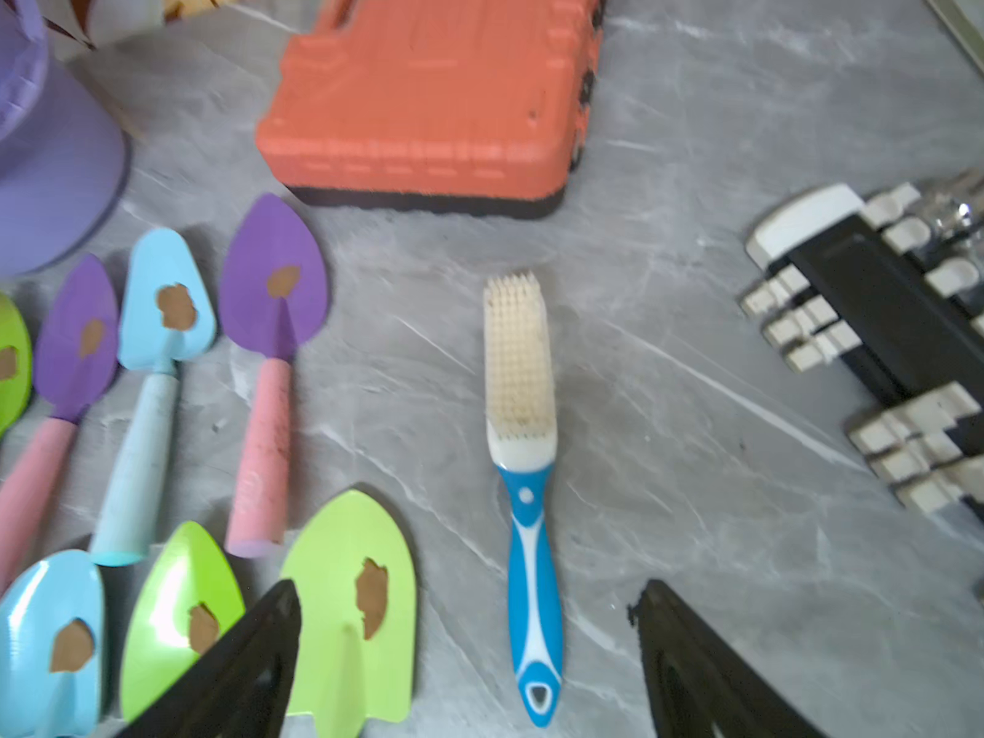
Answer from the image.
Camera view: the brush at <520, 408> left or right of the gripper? right
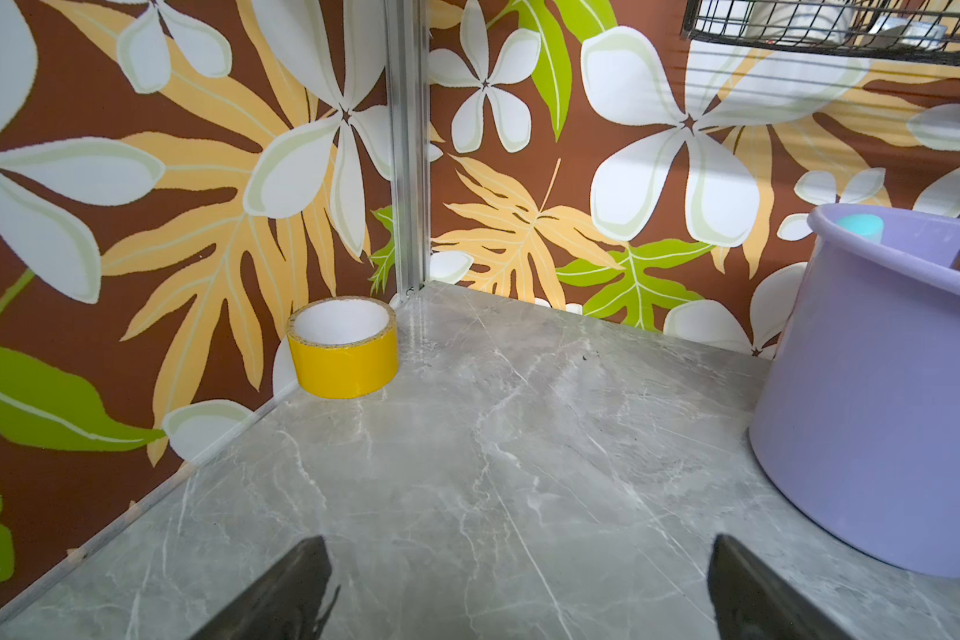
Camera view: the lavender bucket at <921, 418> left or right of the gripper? right
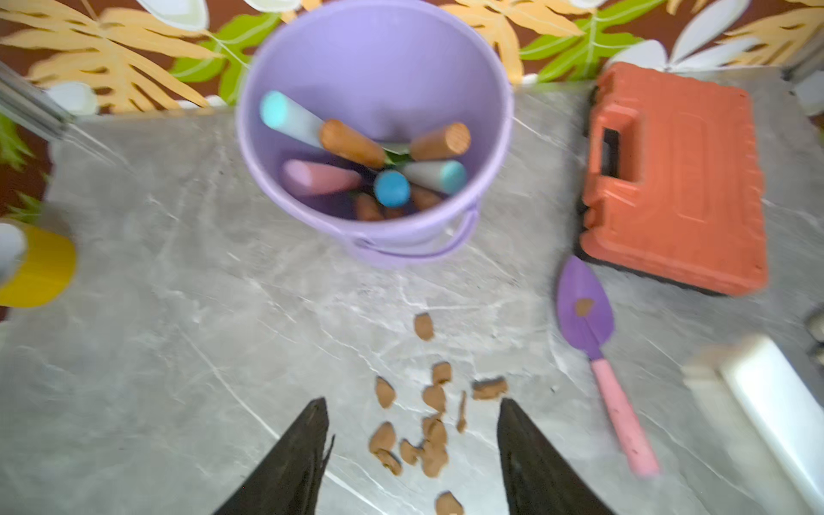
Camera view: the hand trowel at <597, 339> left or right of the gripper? right
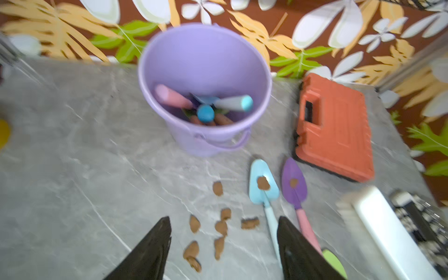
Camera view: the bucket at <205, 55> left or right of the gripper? left
